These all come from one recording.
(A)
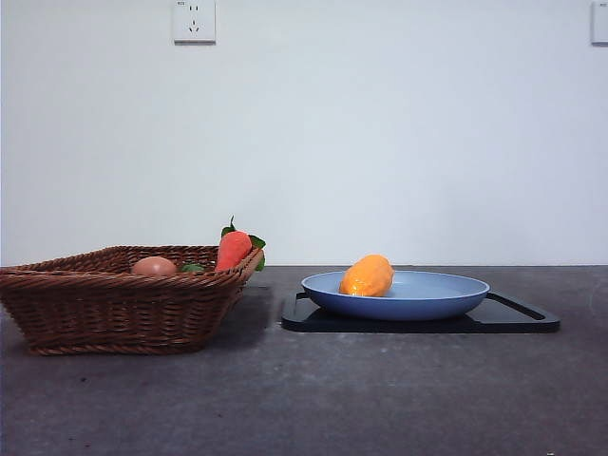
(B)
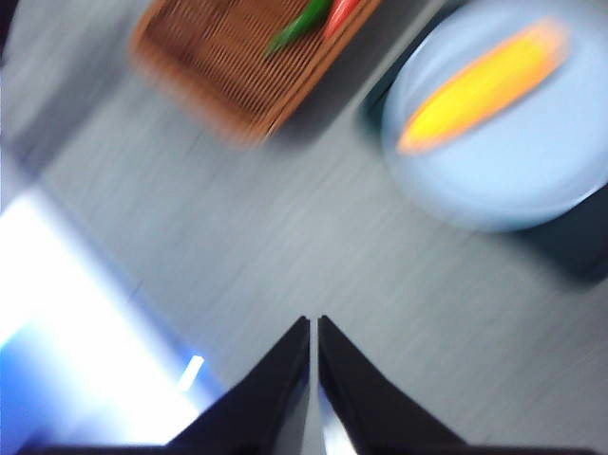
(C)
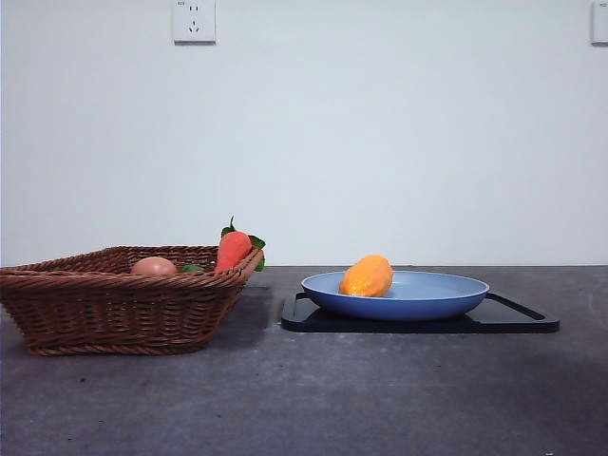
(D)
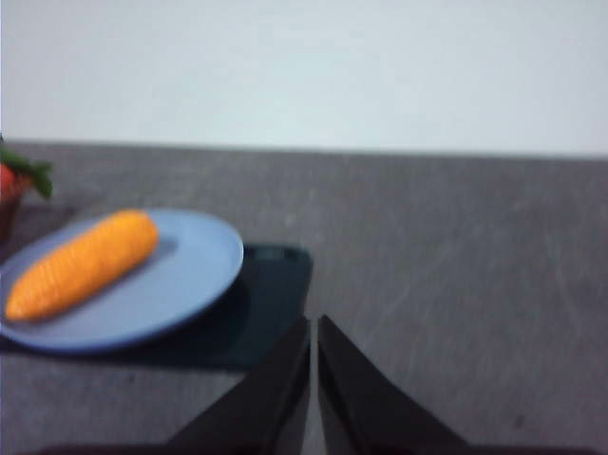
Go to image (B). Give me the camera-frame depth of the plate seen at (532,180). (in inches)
14.7
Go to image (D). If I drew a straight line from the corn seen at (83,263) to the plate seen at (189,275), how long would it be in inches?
3.3
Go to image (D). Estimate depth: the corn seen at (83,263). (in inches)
13.3
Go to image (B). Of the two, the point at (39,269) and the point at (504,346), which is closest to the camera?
point at (504,346)
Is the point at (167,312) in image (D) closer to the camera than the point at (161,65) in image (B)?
Yes
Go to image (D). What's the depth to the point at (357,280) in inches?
15.5
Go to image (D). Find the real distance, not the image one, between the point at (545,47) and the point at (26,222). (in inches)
28.8
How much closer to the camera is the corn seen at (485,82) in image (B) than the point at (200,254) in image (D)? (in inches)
2.1
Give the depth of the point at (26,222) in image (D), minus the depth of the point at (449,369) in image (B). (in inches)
5.5
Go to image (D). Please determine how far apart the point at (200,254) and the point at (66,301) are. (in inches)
4.7
